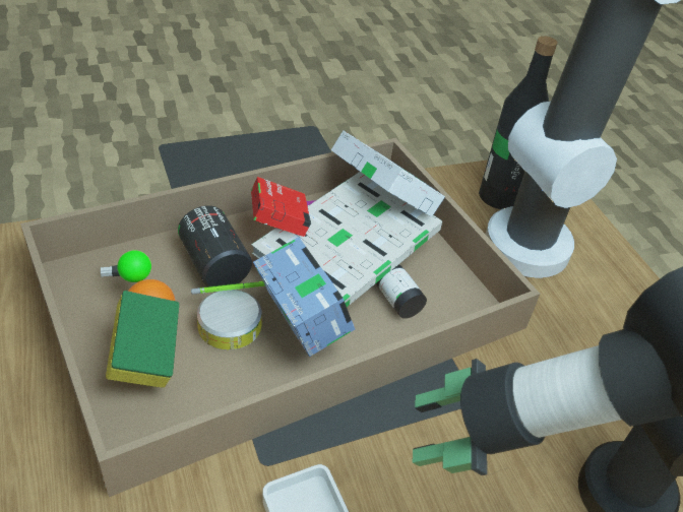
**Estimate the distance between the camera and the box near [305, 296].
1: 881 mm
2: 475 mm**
1

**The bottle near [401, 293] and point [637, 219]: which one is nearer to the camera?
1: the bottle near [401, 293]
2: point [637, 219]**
1

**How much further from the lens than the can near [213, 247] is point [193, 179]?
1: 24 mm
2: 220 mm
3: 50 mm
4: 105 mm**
2

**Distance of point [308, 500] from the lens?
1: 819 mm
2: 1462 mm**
1

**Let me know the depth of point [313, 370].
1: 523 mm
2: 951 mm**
2

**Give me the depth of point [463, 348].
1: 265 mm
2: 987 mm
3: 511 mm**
2

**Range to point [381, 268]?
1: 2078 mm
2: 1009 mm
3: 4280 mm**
2

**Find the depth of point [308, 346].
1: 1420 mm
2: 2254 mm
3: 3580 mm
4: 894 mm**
4

